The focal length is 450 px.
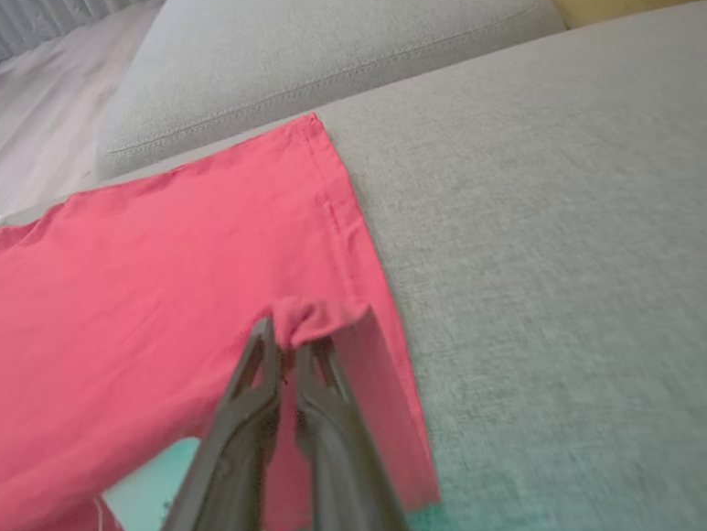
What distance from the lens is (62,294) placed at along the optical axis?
21.6cm

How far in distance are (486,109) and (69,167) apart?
1.45m

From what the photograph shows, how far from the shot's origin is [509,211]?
204 millimetres

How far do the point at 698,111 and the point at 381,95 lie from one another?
0.18 meters

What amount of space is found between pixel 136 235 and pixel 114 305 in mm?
57

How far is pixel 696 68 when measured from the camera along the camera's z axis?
263 mm

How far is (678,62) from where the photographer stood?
0.27 meters

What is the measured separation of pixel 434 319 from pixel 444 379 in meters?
0.02

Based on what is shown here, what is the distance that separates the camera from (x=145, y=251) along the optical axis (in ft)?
0.75

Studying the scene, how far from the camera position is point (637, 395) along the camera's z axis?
0.464 feet

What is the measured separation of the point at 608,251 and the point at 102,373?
0.20m

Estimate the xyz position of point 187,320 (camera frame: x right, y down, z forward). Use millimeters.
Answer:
(-70, 23, 182)

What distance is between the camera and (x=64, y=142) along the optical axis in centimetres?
151.4

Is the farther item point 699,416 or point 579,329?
point 579,329

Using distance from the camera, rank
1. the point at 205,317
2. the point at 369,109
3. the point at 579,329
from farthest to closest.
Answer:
the point at 369,109
the point at 205,317
the point at 579,329

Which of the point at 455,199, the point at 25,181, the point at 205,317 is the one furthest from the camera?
the point at 25,181

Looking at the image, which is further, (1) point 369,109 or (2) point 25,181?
(2) point 25,181

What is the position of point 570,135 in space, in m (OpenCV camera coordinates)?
(0.102, -0.062, 0.236)

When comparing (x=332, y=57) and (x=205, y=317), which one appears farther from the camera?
(x=332, y=57)

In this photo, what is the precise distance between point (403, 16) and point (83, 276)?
421 millimetres

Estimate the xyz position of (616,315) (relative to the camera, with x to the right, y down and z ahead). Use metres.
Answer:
(0.086, 0.017, 0.161)

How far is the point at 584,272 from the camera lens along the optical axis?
0.17 m

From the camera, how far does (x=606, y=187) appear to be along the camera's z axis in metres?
0.20
